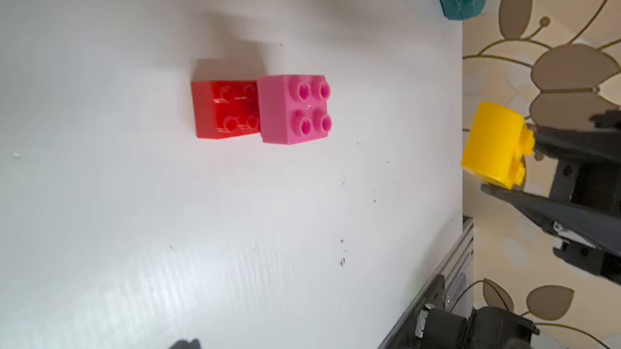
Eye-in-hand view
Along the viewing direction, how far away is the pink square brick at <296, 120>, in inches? roughly 6.8 in
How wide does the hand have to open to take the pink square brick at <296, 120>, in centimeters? roughly 3.5 cm
